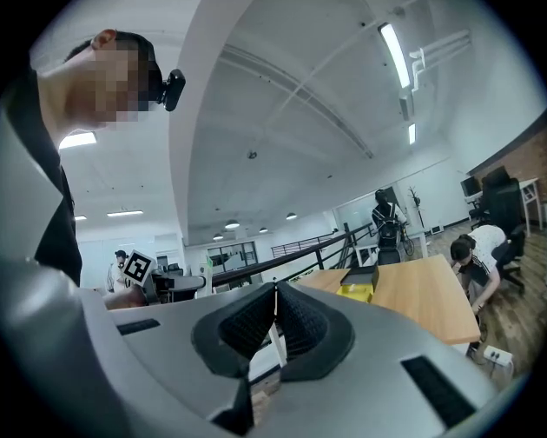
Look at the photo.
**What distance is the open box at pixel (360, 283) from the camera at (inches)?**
Approx. 25.5 inches

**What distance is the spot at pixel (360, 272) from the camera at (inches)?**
Approx. 30.3 inches

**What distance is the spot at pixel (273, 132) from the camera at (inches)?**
Approx. 104.2 inches

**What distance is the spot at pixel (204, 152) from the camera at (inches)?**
Approx. 104.8 inches

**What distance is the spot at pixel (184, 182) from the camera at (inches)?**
Approx. 61.0 inches

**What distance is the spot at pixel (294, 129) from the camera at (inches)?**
Approx. 104.5 inches

